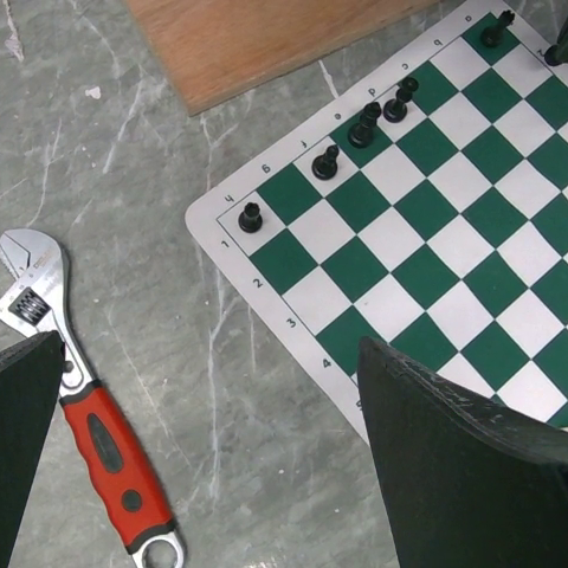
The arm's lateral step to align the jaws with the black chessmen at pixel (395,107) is 13.1 centimetres right.
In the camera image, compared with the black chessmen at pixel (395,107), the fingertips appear lower.
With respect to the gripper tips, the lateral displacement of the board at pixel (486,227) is 19.8 centimetres right.
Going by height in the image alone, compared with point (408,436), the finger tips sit higher.
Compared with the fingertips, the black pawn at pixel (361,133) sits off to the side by 10.3 centimetres right.
